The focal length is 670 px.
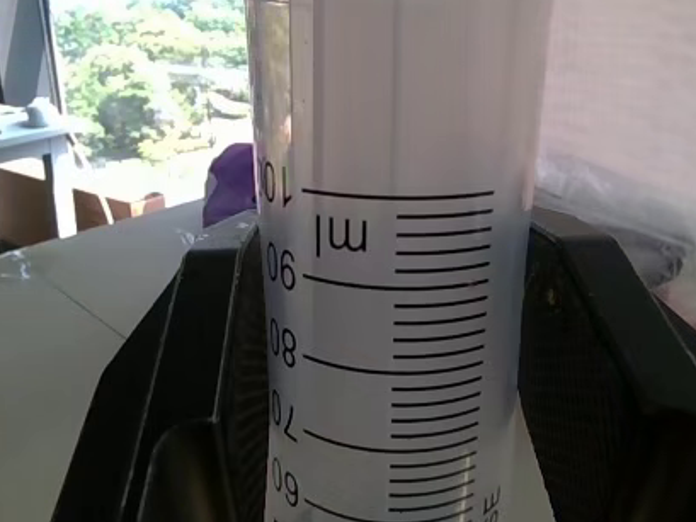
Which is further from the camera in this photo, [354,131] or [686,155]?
[686,155]

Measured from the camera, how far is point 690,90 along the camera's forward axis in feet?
2.022

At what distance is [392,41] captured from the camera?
0.222 feet

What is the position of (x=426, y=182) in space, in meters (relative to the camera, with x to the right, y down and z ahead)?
(0.008, -0.008, 0.072)

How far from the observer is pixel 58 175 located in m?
1.223

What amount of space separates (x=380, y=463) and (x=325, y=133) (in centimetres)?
4.0

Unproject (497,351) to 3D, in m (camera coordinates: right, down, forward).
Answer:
(0.018, 0.011, 0.083)

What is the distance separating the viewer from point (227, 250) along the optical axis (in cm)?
8.1

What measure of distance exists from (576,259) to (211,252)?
0.138 ft

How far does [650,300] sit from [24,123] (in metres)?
1.301

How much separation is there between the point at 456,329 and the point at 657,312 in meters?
0.021

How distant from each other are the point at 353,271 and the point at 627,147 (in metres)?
0.668

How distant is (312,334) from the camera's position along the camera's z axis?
0.080 m

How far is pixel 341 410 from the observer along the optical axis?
0.267ft

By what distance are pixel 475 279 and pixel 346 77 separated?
27 millimetres

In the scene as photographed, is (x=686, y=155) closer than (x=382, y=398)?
No

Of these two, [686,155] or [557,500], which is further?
[686,155]

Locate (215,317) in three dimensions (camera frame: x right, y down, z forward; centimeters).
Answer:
(-1.4, 0.6, 7.0)

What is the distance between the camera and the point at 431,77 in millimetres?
69

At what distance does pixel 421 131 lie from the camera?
0.070 metres

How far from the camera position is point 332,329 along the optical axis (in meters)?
0.078
